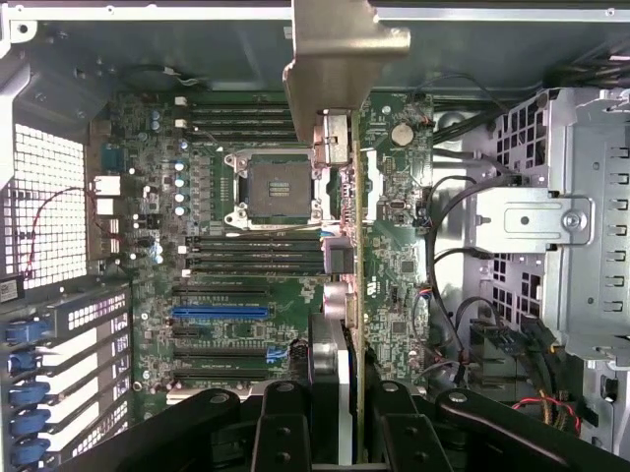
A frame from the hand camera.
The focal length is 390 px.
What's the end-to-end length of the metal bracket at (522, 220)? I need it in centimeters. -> 8.7 centimeters
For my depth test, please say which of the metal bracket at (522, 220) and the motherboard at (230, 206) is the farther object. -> the motherboard
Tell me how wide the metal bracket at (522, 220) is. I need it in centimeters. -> 4.8 centimeters
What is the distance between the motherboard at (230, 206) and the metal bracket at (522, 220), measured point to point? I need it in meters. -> 0.245 meters
